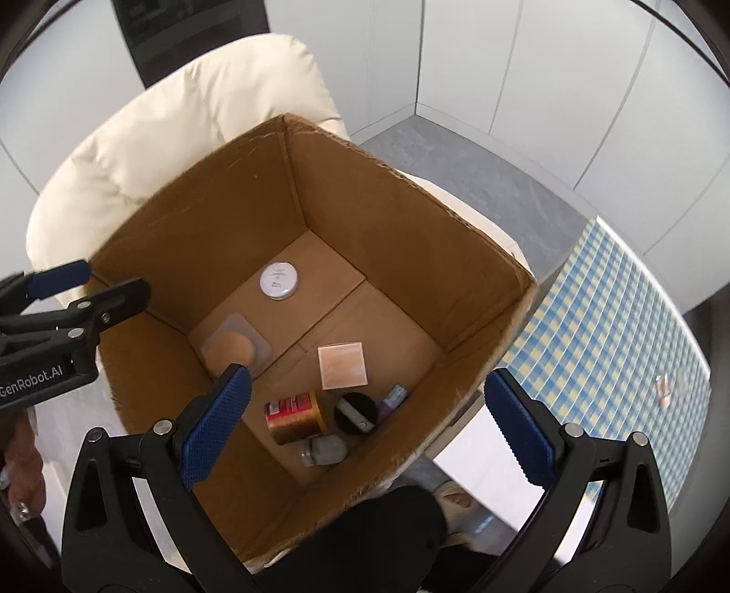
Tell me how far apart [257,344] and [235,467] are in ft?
0.528

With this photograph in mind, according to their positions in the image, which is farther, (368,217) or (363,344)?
(363,344)

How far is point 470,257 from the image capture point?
0.206 meters

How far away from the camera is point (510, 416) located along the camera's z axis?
0.274ft

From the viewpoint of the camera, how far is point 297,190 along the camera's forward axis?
357mm

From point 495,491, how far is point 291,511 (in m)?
0.231

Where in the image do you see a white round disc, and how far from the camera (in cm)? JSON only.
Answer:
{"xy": [279, 281], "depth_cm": 38.5}

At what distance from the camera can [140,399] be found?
0.155 meters

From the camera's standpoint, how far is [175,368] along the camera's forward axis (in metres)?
0.260

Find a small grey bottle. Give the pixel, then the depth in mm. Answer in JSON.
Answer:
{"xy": [325, 449], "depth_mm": 295}

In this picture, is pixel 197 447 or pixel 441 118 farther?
pixel 441 118

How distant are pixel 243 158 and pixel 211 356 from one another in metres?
0.240

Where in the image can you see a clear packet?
[230, 349]

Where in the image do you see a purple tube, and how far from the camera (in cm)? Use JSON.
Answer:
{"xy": [392, 399], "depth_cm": 31.8}

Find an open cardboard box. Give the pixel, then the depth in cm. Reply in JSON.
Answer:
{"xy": [388, 219], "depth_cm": 25.7}

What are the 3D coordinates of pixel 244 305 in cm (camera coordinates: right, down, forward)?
(-18.0, 2.5, 38.7)

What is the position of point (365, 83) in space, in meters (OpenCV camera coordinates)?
(-0.004, -0.830, 0.916)

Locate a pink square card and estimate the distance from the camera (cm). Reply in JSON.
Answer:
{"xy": [342, 365], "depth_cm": 30.8}

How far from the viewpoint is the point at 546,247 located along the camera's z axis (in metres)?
0.914

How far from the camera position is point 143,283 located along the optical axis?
0.118 meters

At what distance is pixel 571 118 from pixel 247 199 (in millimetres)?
1164

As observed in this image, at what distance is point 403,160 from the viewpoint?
1.119 meters

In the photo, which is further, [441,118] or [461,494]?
[441,118]
